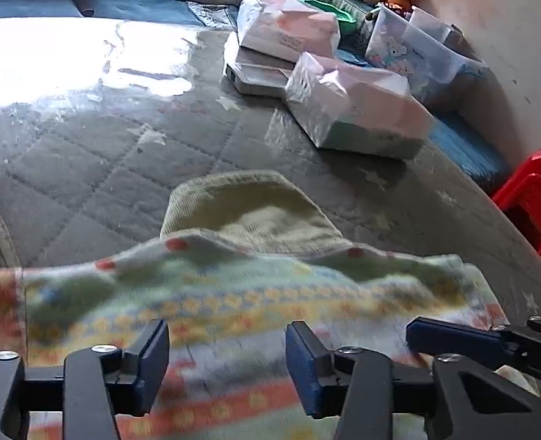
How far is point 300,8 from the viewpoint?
50.5cm

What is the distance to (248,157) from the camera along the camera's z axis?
33.7 cm

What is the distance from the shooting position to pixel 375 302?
0.788 feet

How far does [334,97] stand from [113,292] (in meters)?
0.252

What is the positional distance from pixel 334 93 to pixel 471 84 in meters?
1.491

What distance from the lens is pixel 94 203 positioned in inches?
9.55

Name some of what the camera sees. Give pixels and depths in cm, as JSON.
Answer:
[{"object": "patterned garment", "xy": [225, 311], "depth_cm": 19.5}]

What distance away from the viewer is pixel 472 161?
4.575 ft

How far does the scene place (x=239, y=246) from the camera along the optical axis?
228mm

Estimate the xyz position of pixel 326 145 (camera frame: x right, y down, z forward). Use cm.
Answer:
(4.9, -6.3, 38.5)

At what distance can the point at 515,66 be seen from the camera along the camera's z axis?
1.490 meters

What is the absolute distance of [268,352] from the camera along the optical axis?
0.187 metres

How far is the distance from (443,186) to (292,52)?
0.739 ft

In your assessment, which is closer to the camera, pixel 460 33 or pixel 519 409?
pixel 519 409

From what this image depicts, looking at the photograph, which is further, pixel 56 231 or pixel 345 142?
pixel 345 142

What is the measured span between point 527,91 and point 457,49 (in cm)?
31.5

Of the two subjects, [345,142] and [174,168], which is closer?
[174,168]

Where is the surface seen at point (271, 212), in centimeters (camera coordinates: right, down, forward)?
(0.1, -0.5, 27.1)
